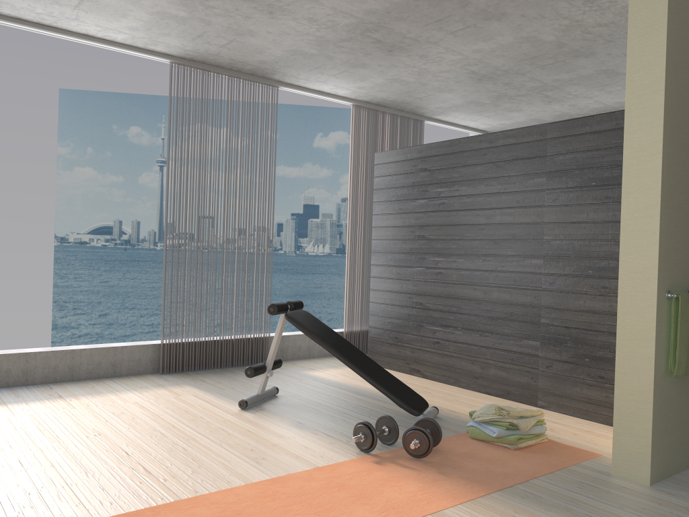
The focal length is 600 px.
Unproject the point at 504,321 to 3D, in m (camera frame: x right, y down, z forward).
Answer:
(1.27, 0.50, 4.75)

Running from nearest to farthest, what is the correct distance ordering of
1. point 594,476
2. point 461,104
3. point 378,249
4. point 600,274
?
point 594,476 → point 600,274 → point 378,249 → point 461,104

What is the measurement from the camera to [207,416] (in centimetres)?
396

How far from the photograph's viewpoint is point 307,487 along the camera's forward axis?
2803 mm

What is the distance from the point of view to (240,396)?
4.54 meters

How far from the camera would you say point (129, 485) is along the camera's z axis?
2769 mm

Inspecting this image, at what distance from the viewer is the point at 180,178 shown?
527 centimetres

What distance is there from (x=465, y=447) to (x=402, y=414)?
762mm

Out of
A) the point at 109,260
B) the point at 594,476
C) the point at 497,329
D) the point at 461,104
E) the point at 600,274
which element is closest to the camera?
the point at 594,476

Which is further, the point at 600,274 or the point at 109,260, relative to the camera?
the point at 109,260

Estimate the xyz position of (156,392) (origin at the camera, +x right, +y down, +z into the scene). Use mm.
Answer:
(-1435, 1024, 4554)

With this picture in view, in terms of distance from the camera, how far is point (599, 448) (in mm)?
3551

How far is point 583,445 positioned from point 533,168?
206cm

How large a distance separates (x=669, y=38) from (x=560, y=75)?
7.91ft

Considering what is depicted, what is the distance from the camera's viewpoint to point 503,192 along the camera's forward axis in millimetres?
4784

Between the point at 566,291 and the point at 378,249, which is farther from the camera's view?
the point at 378,249

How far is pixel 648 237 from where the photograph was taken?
301 centimetres

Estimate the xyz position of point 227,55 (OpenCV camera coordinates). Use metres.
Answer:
(-1.00, -1.73, 5.09)

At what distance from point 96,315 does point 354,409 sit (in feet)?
107

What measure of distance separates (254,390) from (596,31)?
3704 millimetres

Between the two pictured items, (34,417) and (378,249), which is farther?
(378,249)

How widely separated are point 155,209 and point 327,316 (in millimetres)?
11638

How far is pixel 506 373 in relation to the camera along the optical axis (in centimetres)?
472
